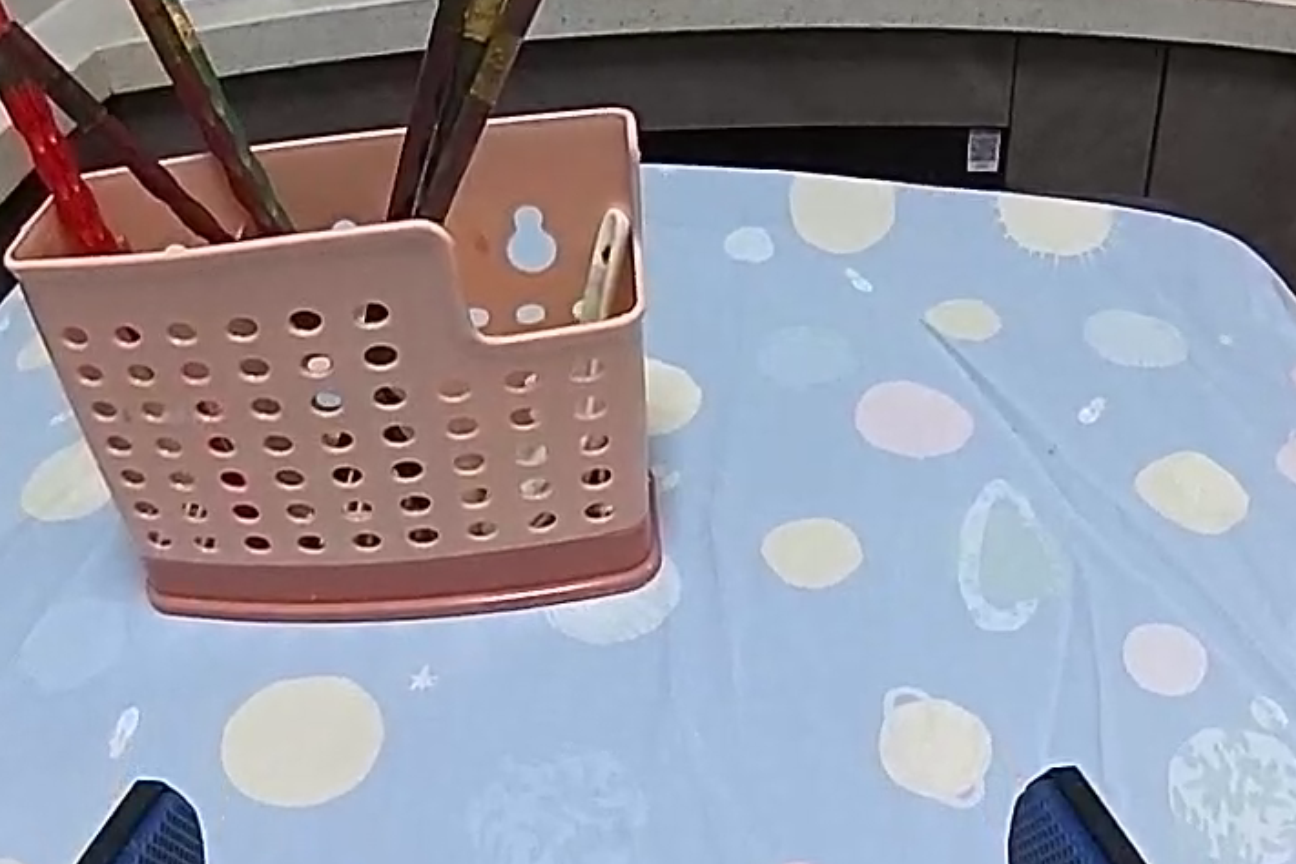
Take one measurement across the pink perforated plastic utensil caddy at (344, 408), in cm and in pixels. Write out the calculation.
Actual size ≈ 15.8 cm
Edge pixels: (315, 140), (368, 617)
Apparent size = √((368 − 315)² + (617 − 140)²) = 480 px
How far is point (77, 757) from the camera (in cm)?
33.6
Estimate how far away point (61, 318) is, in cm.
30.1
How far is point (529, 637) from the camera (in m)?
0.366
